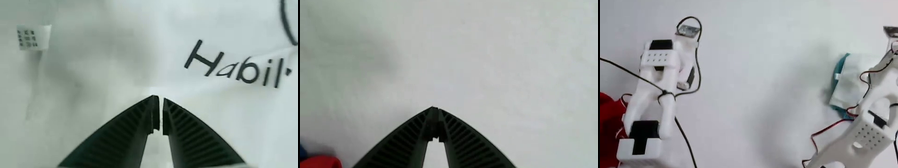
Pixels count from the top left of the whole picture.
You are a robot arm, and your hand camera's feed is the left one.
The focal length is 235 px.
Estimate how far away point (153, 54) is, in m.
0.17
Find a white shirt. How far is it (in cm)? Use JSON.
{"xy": [157, 24], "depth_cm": 16.7}
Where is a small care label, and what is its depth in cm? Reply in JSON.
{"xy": [30, 36], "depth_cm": 16.3}
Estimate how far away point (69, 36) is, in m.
0.16
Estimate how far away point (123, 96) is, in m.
0.18
